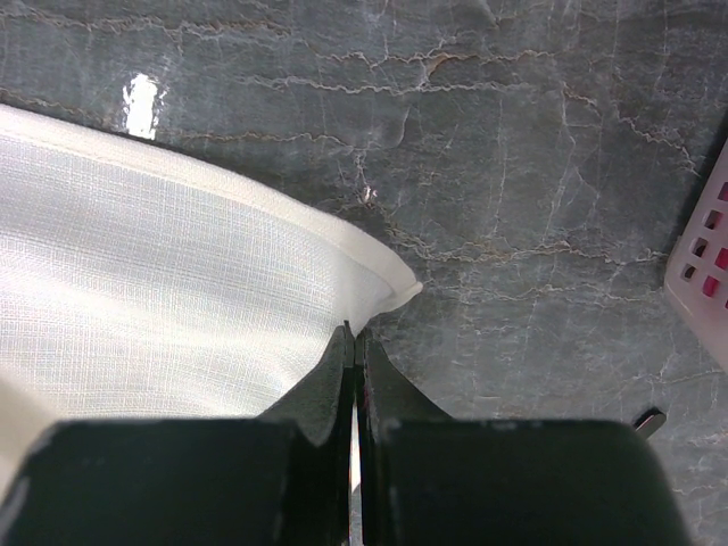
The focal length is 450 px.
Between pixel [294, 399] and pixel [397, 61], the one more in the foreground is pixel [294, 399].
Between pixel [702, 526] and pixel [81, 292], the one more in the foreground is pixel [81, 292].
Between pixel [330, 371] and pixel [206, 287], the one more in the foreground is pixel [330, 371].
